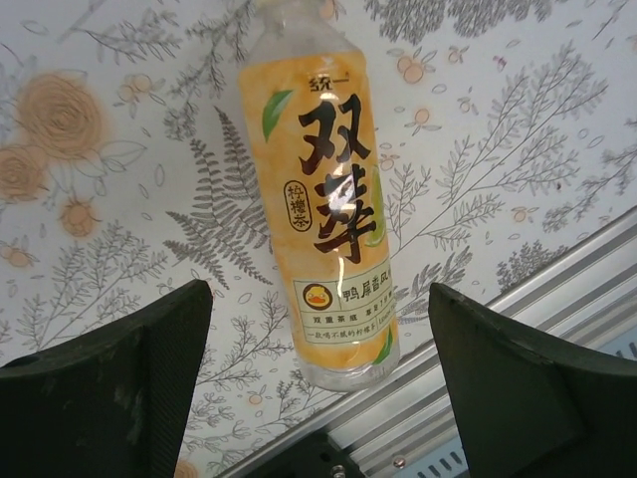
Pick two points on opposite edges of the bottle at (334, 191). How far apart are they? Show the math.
True span ≈ 5.7 cm
Opposite edges: (264, 201), (380, 185)
Apparent span = √((380 − 264)² + (201 − 185)²) = 117 px
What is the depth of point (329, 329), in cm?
20.1
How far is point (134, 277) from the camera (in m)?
0.243
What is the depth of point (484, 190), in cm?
24.9
